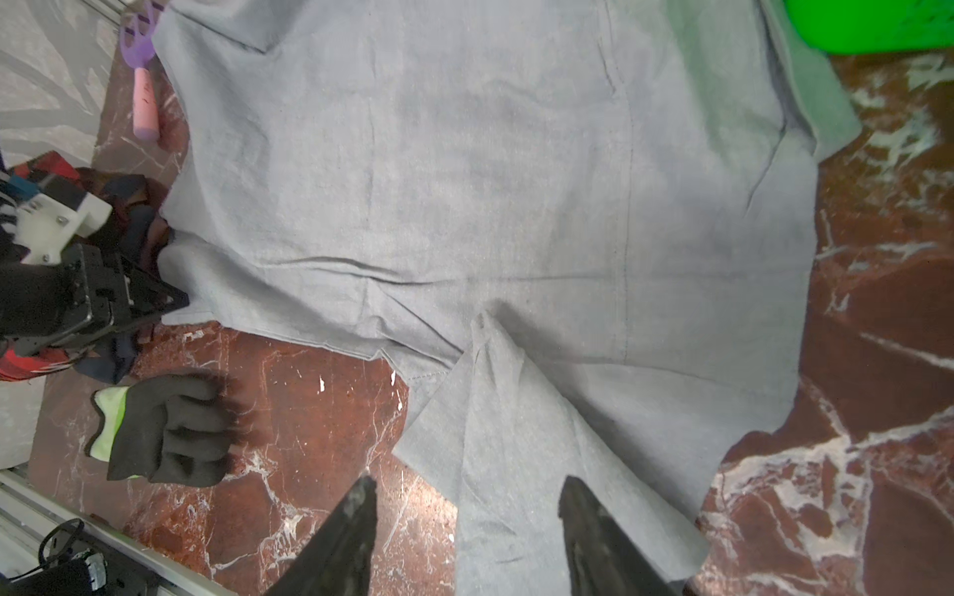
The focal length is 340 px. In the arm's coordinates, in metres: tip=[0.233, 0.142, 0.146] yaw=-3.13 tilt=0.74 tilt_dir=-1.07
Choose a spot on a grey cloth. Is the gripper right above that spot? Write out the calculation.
Grey cloth: pixel (541, 170)
Going straight down, the gripper lands at: (538, 422)
Offset right in the image ≈ 0.006 m
Offset up in the image ≈ 0.159 m
Image right, in the arm's axes = (cos(yaw), sin(yaw)) = (cos(-3.13), sin(-3.13)) = (-1.000, -0.012)
Image up, in the arm's axes = (-sin(yaw), cos(yaw)) = (0.012, -1.000)
Move = offset right · image right + offset up · image up = 0.006 · (-1.000, -0.012) + 0.159 · (0.012, -1.000) = (-0.004, -0.159) m
Goal = tip + move = (0.233, 0.142) + (-0.004, -0.159) = (0.229, -0.017) m
Distance to move = √((-0.004)² + (-0.159)²) = 0.159 m
Lined up (within 0.02 m)? 0.159 ≥ 0.02, so no
